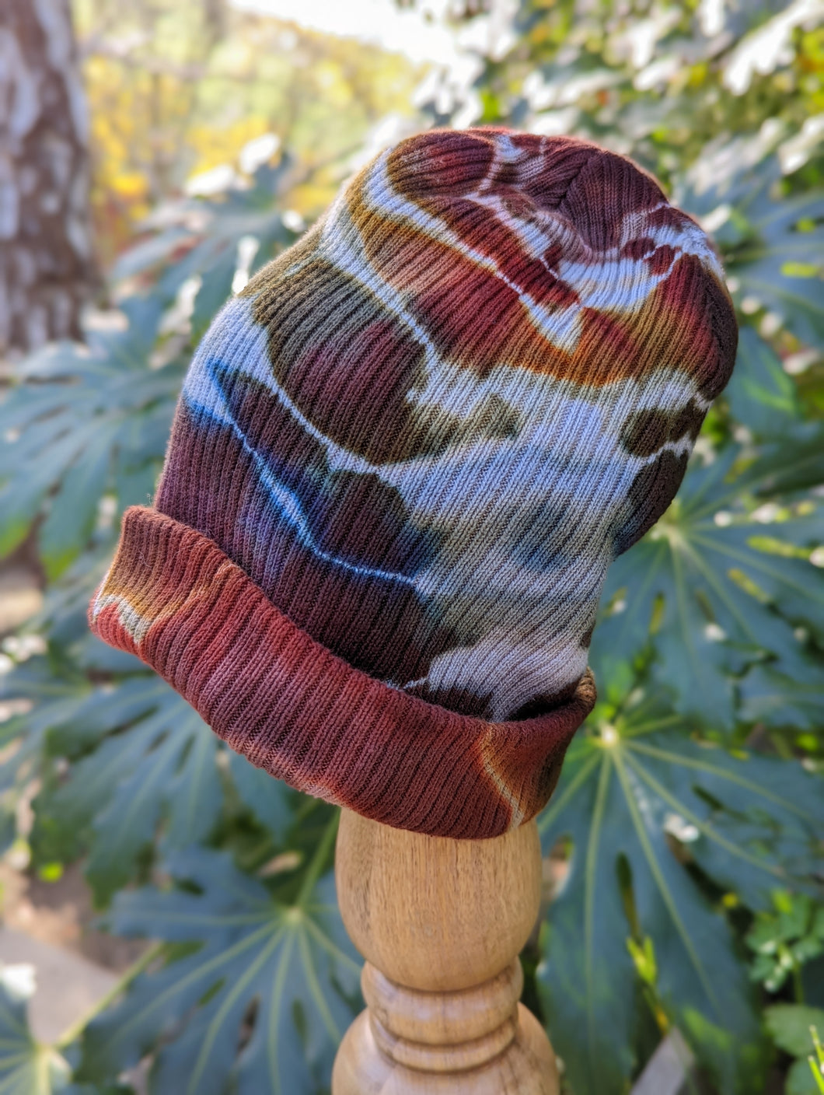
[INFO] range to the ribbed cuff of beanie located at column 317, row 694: 440 mm
